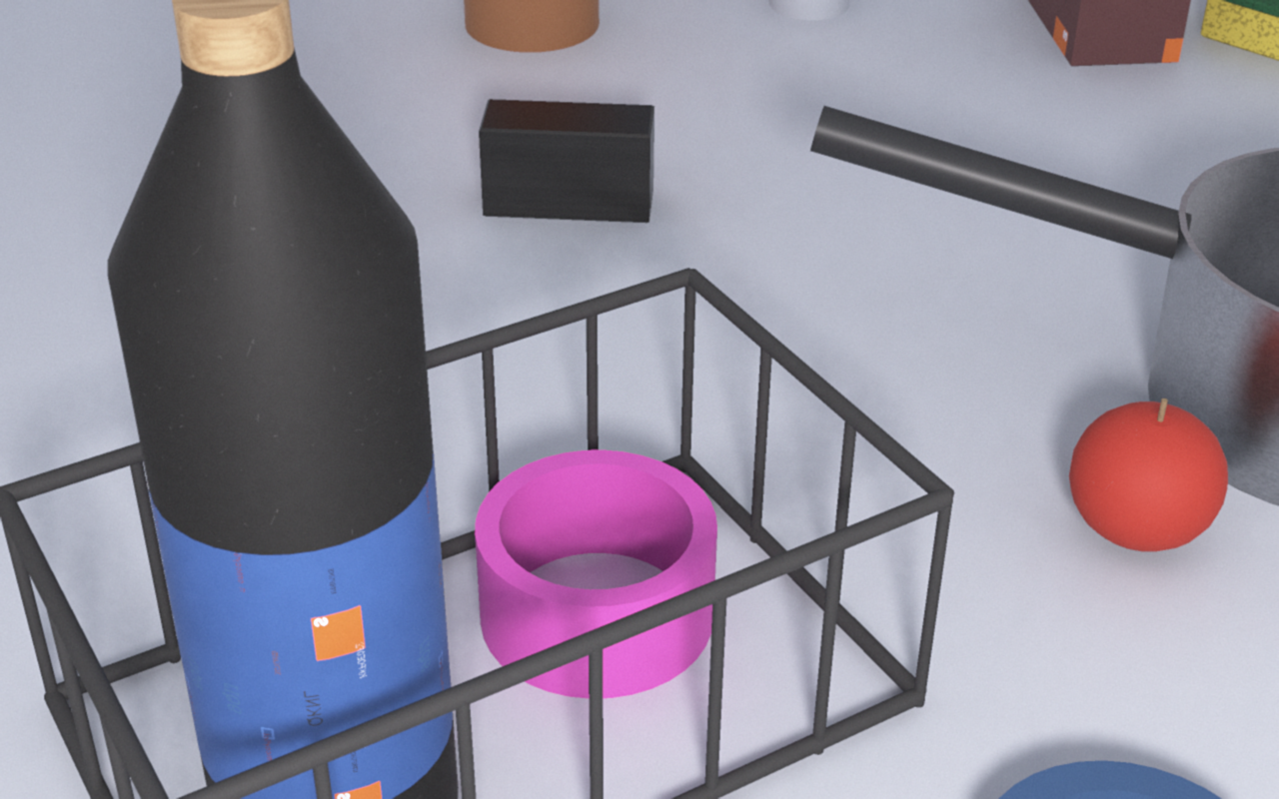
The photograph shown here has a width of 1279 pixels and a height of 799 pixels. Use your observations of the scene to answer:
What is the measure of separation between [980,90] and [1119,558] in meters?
0.437

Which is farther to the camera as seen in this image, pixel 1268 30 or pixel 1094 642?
pixel 1268 30

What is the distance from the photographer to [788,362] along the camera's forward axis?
0.706m

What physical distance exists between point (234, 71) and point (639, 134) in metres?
0.500

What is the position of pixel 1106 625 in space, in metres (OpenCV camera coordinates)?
(0.189, 0.092, 0.740)

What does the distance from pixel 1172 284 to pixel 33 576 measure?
0.503 m

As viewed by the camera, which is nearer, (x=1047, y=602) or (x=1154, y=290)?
(x=1047, y=602)

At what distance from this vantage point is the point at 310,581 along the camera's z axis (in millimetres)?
545

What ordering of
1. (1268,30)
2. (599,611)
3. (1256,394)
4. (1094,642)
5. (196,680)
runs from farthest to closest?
(1268,30)
(1256,394)
(1094,642)
(599,611)
(196,680)

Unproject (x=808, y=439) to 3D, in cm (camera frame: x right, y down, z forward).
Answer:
(7.8, 1.9, 83.9)

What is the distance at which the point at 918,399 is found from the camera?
865mm

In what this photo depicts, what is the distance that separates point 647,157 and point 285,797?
1.532 feet

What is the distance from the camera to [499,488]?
2.402 feet

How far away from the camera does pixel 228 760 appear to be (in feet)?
1.968

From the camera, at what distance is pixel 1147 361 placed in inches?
35.12

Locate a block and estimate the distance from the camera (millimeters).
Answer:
(567, 160), 973 millimeters

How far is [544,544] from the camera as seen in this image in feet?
2.498

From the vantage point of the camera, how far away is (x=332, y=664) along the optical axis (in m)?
0.566
